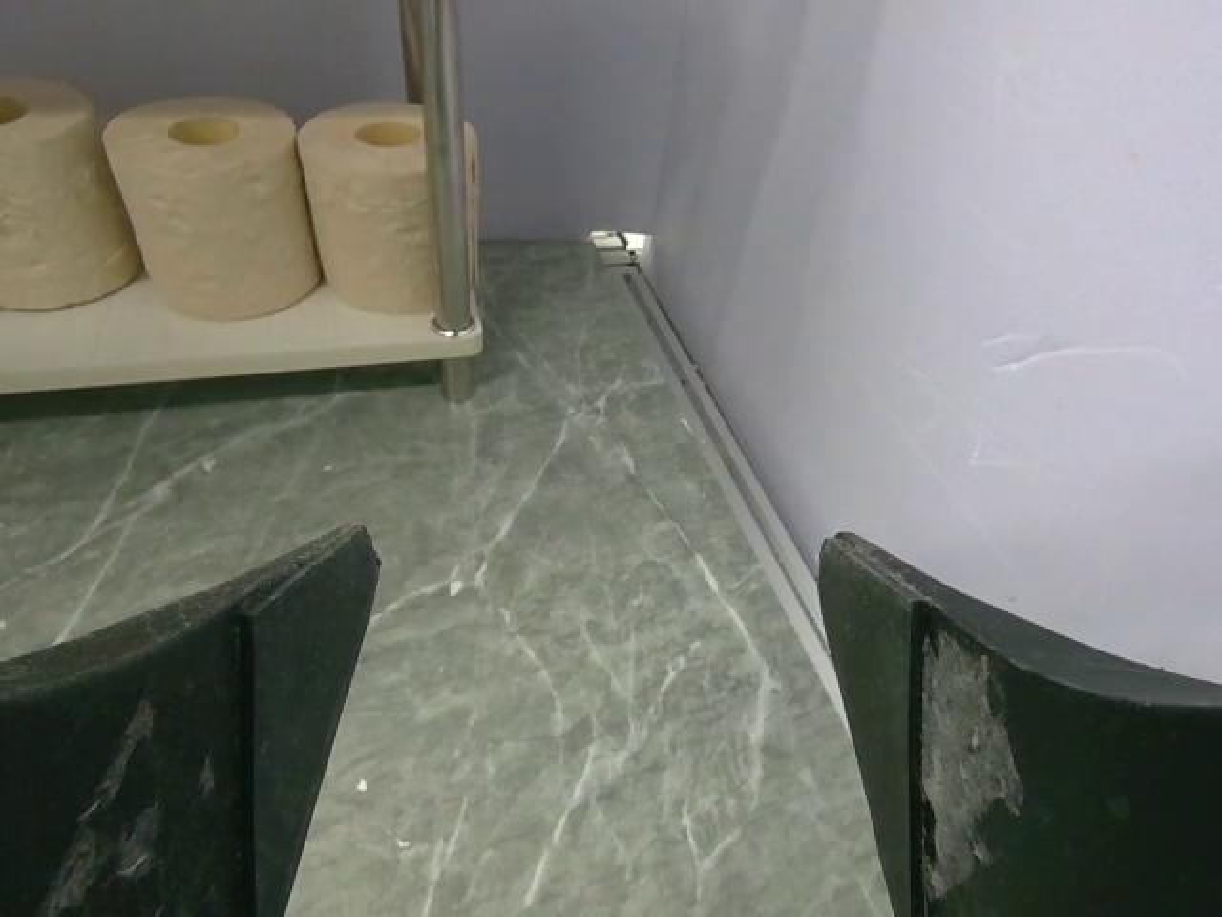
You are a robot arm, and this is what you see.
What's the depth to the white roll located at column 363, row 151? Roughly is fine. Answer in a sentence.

The white roll located at column 363, row 151 lies at roughly 47 centimetres from the camera.

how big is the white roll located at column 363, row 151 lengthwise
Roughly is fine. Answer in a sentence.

The physical length of the white roll located at column 363, row 151 comes to roughly 14 centimetres.

